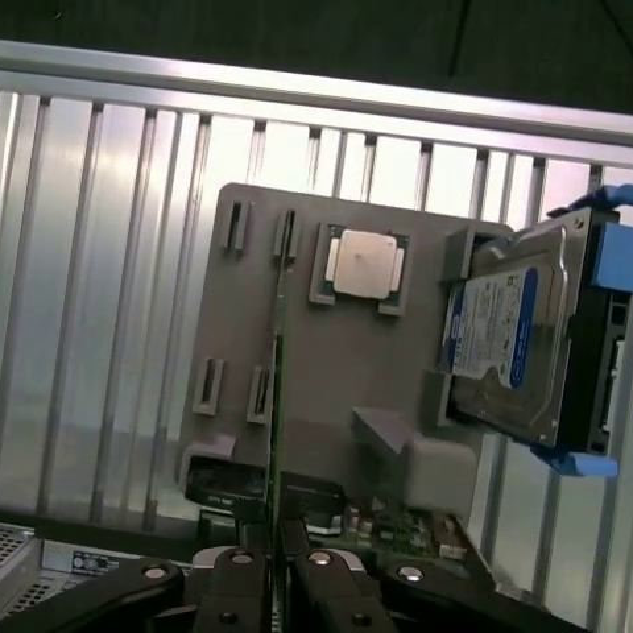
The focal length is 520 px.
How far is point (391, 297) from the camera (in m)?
0.347
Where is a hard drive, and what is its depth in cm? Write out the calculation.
Location: (533, 332)
Edge pixels: (518, 438), (551, 219)
Apparent size = sqrt((551 - 518)^2 + (438 - 219)^2) = 221 px
Physical size ≈ 10.1 cm
Distance from the camera = focal length * physical size / apparent size = 520 * 10.1 / 221 = 23.8 cm
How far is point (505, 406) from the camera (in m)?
0.251
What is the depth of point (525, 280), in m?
0.249
